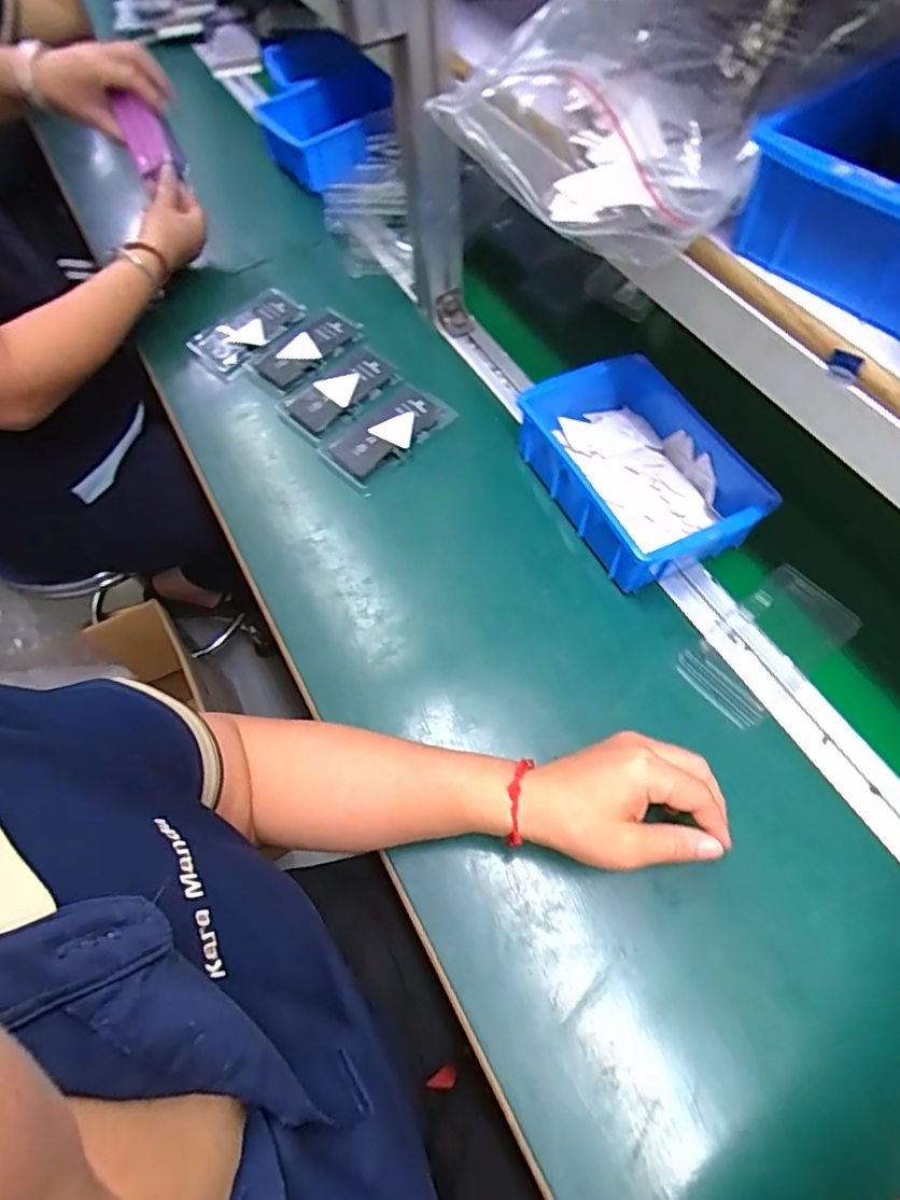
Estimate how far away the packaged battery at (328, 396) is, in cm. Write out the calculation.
Endpoints: (296, 424), (380, 359)
True span ≈ 11.0 cm
Apparent span = sqrt((380 - 296)^2 + (424 - 359)^2) = 106 px
Focal length ≈ 620 px
Depth = focal length * true span / apparent span = 620 * 11.0 / 106 = 64.3 cm
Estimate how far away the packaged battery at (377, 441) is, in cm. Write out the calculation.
Endpoints: (338, 469), (434, 400)
True span ≈ 11.6 cm
Apparent span = sqrt((434 - 338)^2 + (469 - 400)^2) = 118 px
Depth = focal length * true span / apparent span = 620 * 11.6 / 118 = 60.9 cm
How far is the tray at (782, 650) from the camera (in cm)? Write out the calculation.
Endpoints: (690, 568), (751, 725)
True span ≈ 13.2 cm
Apparent span = sqrt((751 - 690)^2 + (725 - 568)^2) = 168 px
Depth = focal length * true span / apparent span = 620 * 13.2 / 168 = 48.7 cm
